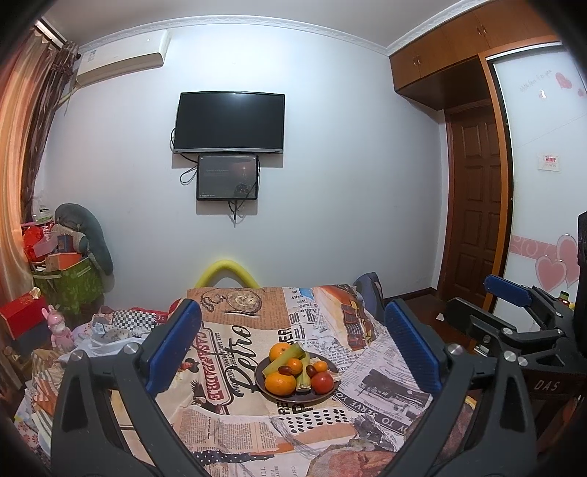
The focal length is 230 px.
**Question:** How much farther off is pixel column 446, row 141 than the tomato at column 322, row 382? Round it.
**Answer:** 5 feet.

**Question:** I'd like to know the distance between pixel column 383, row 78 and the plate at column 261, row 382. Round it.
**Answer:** 8 feet.

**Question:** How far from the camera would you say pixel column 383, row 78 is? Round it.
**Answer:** 5 feet.

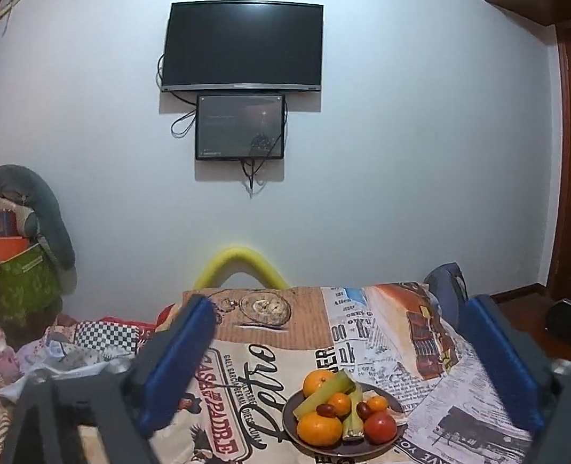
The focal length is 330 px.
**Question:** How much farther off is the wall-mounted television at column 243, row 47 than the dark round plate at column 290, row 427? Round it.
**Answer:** 3 feet.

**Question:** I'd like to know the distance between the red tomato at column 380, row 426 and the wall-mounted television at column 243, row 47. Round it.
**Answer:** 5 feet.

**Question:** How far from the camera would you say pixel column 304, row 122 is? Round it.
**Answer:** 5 feet.

